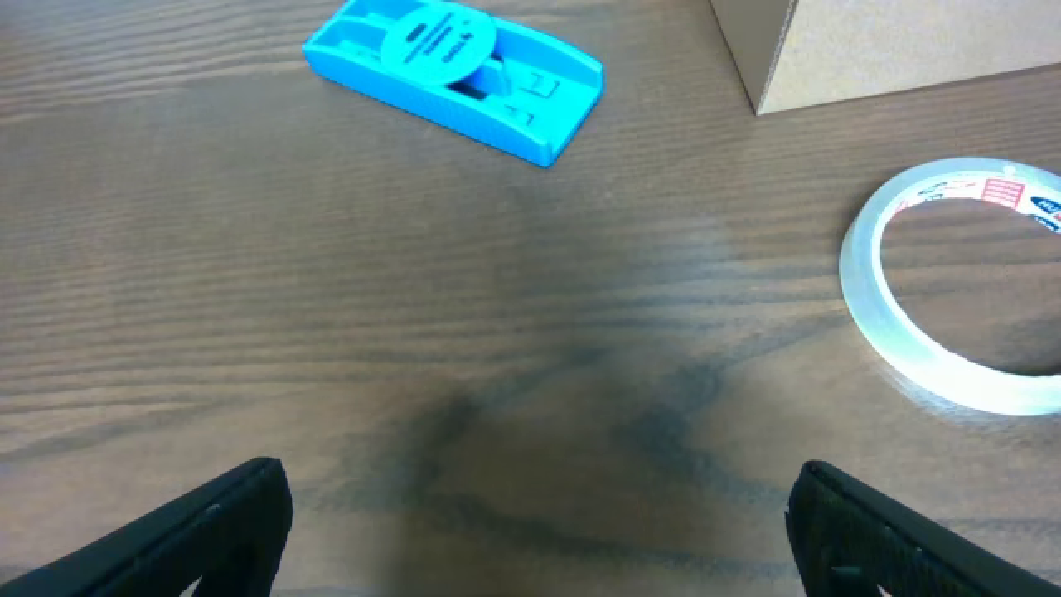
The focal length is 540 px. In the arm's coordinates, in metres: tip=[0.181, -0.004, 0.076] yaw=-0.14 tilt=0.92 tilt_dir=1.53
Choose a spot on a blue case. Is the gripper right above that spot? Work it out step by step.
Blue case: pixel (443, 60)
Going straight down, the gripper lands at: (564, 524)
Error right in the image ~ -0.049 m
Error up in the image ~ 0.186 m
Image right, in the arm's axes = (cos(yaw), sin(yaw)) = (cos(-0.14), sin(-0.14)) = (0.990, -0.140)
Image up, in the arm's axes = (-sin(yaw), cos(yaw)) = (0.140, 0.990)
Move = error right * image right + error up * image up = -0.049 * (0.990, -0.140) + 0.186 * (0.140, 0.990) = (-0.022, 0.191) m
Target = tip + move = (0.181, -0.004) + (-0.022, 0.191) = (0.159, 0.187) m
Distance to move = sqrt((-0.022)**2 + 0.191**2) = 0.192 m
Lined up (within 0.02 m)? 0.192 >= 0.02, so no
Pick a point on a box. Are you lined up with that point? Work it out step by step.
Box: pixel (823, 50)
Going straight down, the gripper lands at: (564, 524)
Error right in the image ~ 0.107 m
Error up in the image ~ 0.173 m
Image right, in the arm's axes = (cos(yaw), sin(yaw)) = (cos(-0.14), sin(-0.14)) = (0.990, -0.140)
Image up, in the arm's axes = (-sin(yaw), cos(yaw)) = (0.140, 0.990)
Move = error right * image right + error up * image up = 0.107 * (0.990, -0.140) + 0.173 * (0.140, 0.990) = (0.130, 0.156) m
Target = tip + move = (0.181, -0.004) + (0.130, 0.156) = (0.311, 0.152) m
Distance to move = sqrt(0.130**2 + 0.156**2) = 0.203 m
Lined up (within 0.02 m)? 0.203 >= 0.02, so no
